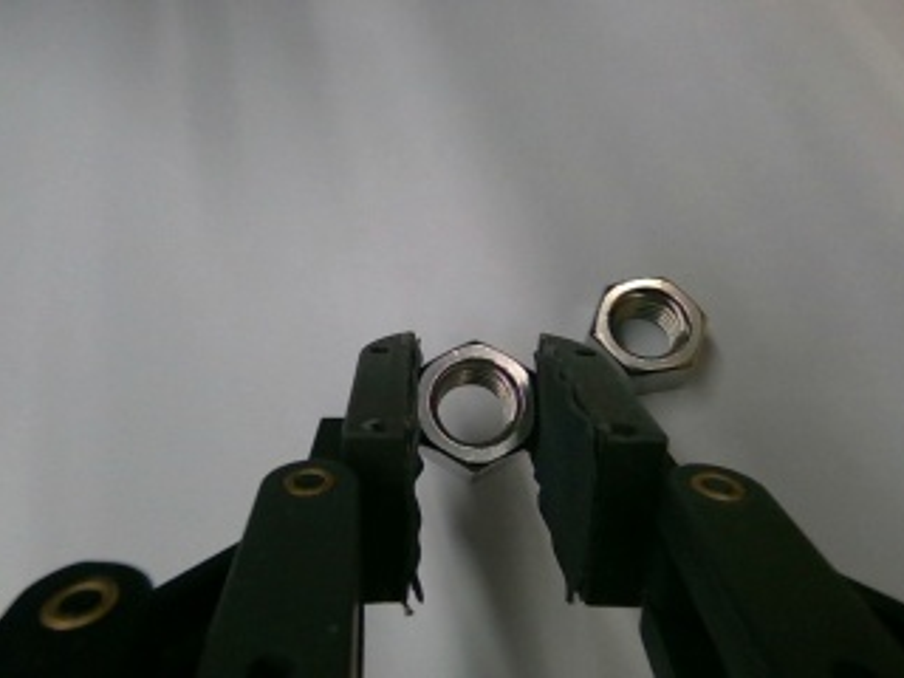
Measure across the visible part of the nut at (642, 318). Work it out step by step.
True size ≈ 2.2 cm
Endpoints: (612, 285), (691, 374)
Apparent size = √((691 − 612)² + (374 − 285)²) = 119 px
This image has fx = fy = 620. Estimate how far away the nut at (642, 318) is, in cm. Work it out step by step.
Depth = focal length × true size ÷ apparent size = 620 × 2.2 ÷ 119 = 11.5 cm
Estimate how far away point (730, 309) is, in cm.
13.1
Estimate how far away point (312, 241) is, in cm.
15.0
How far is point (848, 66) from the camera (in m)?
0.152
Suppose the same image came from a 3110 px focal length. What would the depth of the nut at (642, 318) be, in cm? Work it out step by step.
Depth = focal length × true size ÷ apparent size = 3110 × 2.2 ÷ 119 = 57.5 cm
